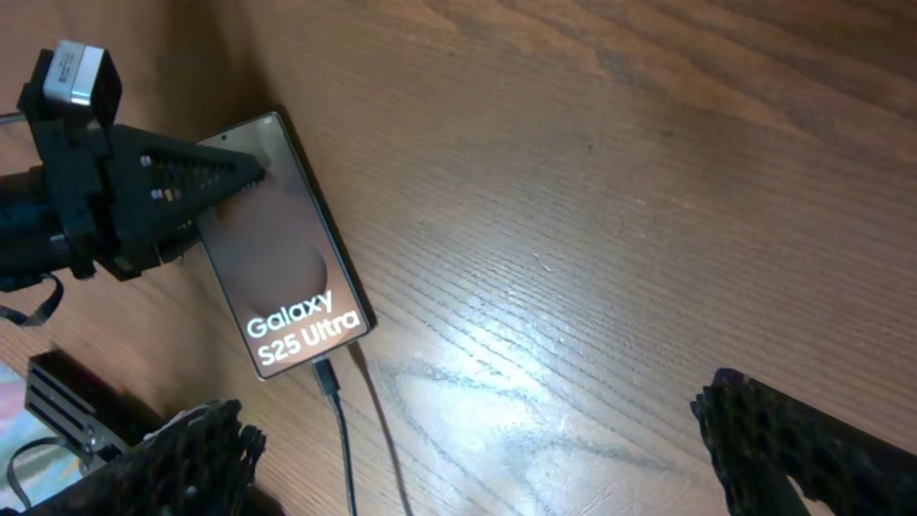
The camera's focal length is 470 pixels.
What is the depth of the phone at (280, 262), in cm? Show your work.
Real size ~ 16.2 cm
Edge pixels: (224, 132), (320, 354)
Size in the image = sqrt((320 - 224)**2 + (354 - 132)**2) = 242 px
Distance = focal length * real size / size in the image = 470 * 16.2 / 242 = 31.5 cm
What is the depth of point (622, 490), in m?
0.265
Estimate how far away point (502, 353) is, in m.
0.281
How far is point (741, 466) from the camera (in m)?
0.081
